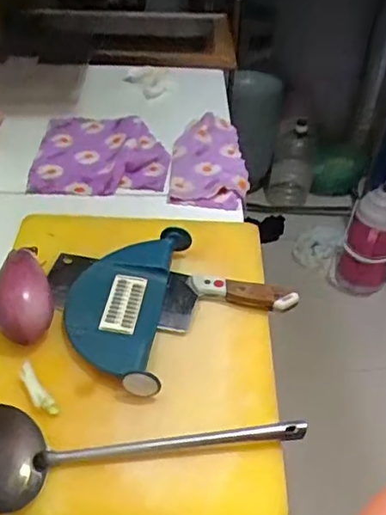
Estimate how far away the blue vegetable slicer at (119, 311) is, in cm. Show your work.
Edge pixels: (171, 227), (134, 396)
Actual size ≈ 20.1 cm
Apparent size = √((171 - 134)² + (396 - 227)²) = 173 px
Focal length ≈ 560 px
Depth = focal length · actual size / apparent size = 560 · 20.1 / 173 = 65.1 cm
